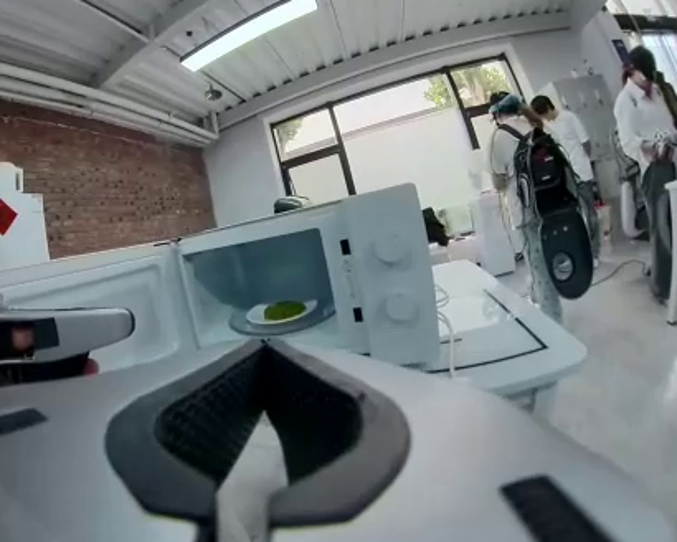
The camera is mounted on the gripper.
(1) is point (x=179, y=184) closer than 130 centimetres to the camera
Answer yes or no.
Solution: No.
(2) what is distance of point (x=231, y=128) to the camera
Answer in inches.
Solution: About 111.6 inches.
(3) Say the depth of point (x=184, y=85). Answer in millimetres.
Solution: About 1774 millimetres.
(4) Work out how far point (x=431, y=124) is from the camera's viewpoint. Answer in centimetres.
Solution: About 264.8 centimetres.
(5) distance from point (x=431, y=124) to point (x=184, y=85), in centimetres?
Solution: About 285.0 centimetres.
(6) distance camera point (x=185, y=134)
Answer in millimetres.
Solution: About 2306 millimetres.
